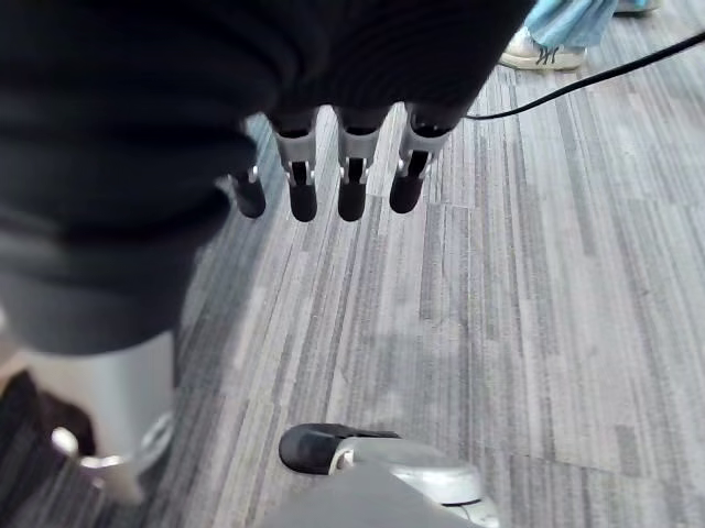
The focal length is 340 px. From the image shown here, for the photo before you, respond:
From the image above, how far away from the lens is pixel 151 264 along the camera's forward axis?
7.2 cm

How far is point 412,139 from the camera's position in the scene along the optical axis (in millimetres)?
126

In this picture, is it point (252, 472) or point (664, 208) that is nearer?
point (252, 472)

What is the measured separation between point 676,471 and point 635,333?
0.22 metres

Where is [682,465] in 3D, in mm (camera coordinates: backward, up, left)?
(-508, -270, -503)

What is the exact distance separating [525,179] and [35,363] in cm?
88.1

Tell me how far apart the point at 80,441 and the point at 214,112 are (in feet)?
0.32

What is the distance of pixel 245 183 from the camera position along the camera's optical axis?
0.14m

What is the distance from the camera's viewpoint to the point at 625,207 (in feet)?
2.43

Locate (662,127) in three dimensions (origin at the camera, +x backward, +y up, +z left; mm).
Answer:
(-856, 396, -793)

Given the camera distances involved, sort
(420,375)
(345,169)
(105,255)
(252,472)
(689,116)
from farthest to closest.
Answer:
(689,116) → (420,375) → (252,472) → (345,169) → (105,255)

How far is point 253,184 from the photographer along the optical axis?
14.9 centimetres

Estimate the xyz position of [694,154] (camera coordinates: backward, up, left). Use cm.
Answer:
(-81.4, 31.3, -83.3)

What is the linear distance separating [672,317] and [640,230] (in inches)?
7.66

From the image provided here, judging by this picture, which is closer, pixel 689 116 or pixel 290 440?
pixel 290 440

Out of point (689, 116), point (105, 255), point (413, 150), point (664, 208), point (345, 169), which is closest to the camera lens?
point (105, 255)

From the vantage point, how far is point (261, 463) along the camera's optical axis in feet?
1.73

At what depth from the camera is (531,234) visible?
707 millimetres

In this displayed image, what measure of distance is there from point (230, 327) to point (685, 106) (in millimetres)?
1258

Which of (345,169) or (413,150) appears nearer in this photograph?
(413,150)

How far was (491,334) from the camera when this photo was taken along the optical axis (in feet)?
2.00

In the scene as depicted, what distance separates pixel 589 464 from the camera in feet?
1.68

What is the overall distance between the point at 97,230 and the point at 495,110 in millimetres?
1026
